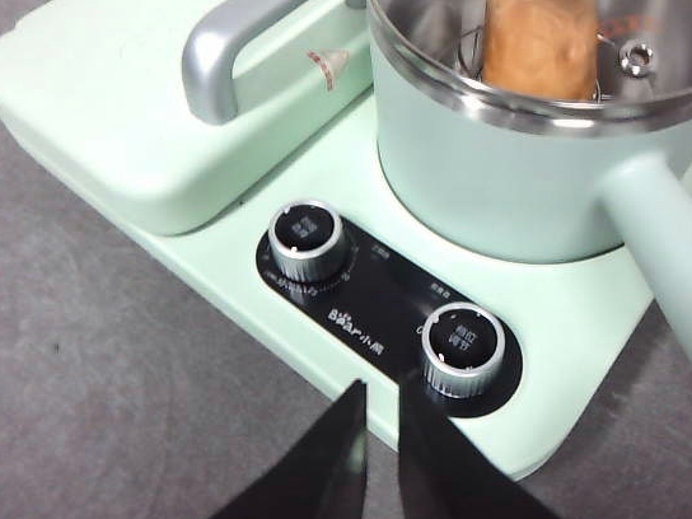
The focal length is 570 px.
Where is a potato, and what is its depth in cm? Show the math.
Pixel: (542, 28)
Edge pixels: (487, 24), (597, 32)
Span in the image = √((597 − 487)² + (32 − 24)²) = 110 px
True span ≈ 4.6 cm
Depth = focal length × true span ÷ span in the image = 570 × 4.6 ÷ 110 = 23.8 cm
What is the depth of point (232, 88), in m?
0.27
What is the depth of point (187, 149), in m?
0.27
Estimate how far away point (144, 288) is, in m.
0.33
